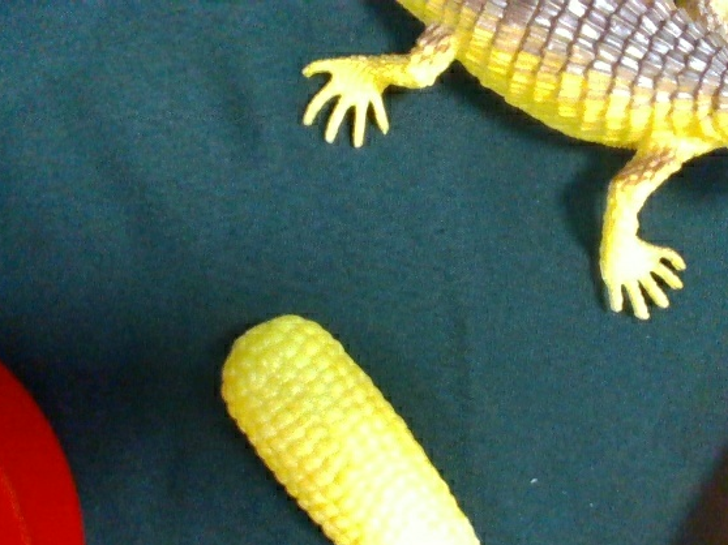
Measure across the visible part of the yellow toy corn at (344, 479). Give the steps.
True span ≈ 3.4 cm
Edge pixels: (306, 510), (409, 429)
Apparent span = √((409 − 306)² + (510 − 429)²) = 131 px
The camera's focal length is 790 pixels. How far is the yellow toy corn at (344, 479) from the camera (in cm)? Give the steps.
Distance = focal length × true span ÷ apparent span = 790 × 3.4 ÷ 131 = 20.5 cm
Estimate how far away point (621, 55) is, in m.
0.20
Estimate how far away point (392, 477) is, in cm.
20.2
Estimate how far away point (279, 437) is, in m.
0.20
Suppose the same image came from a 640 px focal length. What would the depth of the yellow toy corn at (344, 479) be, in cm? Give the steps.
Distance = focal length × true span ÷ apparent span = 640 × 3.4 ÷ 131 = 16.6 cm
